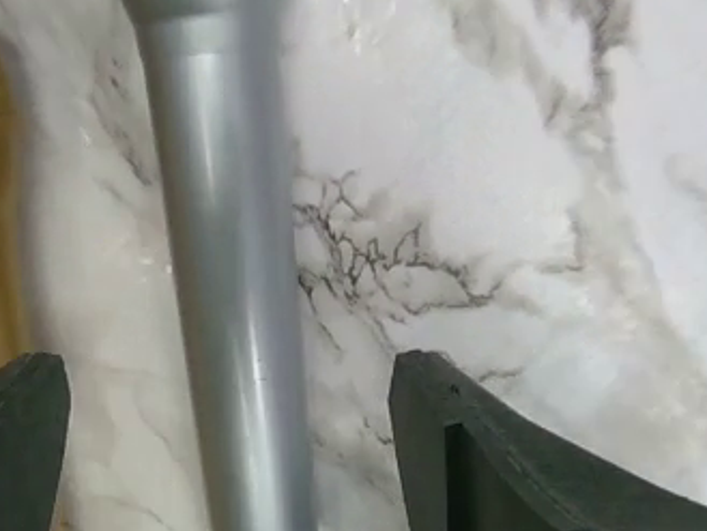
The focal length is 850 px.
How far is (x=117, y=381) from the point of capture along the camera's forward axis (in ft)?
0.827

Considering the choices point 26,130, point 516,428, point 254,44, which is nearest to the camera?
point 516,428

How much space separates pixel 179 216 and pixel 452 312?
3.38 inches

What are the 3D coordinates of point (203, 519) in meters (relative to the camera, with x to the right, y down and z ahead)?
(-0.047, 0.079, 0.261)

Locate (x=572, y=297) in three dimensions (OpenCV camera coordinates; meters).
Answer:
(0.062, 0.009, 0.250)

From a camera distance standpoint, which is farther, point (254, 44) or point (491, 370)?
point (491, 370)

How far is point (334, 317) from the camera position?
0.250m

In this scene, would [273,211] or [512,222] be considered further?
[512,222]

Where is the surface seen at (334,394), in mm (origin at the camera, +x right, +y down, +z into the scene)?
(-6, 39, 254)

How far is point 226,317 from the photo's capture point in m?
0.218

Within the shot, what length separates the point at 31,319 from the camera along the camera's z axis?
24.8cm

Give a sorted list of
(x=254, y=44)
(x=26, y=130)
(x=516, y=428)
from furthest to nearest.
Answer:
(x=26, y=130)
(x=254, y=44)
(x=516, y=428)

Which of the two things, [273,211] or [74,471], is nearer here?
[273,211]

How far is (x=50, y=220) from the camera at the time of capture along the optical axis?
243mm

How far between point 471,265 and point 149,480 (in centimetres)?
11.8

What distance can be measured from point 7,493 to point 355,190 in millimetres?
152

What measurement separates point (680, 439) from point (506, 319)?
0.208 feet

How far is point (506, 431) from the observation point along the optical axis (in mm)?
104

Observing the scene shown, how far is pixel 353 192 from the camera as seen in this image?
9.57 inches

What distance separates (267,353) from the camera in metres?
0.223

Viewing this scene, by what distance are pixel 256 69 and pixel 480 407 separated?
118 mm

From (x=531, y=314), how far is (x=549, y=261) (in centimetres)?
1.6

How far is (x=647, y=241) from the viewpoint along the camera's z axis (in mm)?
248
